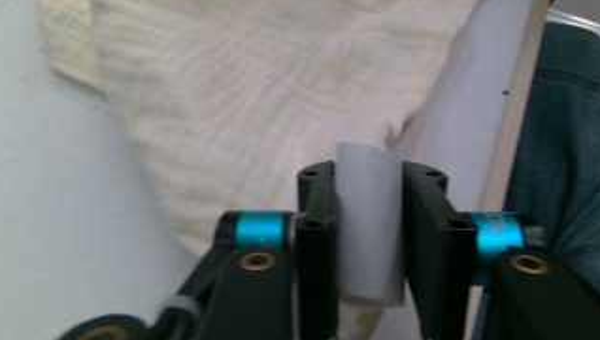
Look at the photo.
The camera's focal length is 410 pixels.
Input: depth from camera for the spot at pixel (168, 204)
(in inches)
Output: Around 6.0 in.
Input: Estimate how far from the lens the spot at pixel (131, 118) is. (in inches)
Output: About 6.7 in from the camera.
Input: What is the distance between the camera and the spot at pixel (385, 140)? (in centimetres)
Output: 16.9 cm, roughly.
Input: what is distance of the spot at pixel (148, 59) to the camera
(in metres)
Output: The depth is 0.178 m.
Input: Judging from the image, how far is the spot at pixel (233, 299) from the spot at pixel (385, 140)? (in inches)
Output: It comes to 4.7 in.
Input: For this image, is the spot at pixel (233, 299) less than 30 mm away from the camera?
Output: No.
